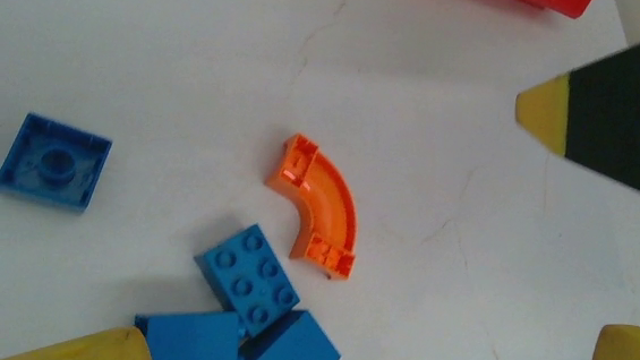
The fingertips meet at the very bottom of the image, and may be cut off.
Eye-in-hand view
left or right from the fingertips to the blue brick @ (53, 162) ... left
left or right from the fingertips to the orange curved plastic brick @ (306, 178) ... left
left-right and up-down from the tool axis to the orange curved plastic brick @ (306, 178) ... 3.5 centimetres left and 3.5 centimetres down
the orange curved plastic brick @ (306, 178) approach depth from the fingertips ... 16.1 centimetres
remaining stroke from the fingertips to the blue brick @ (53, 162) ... 9.9 centimetres
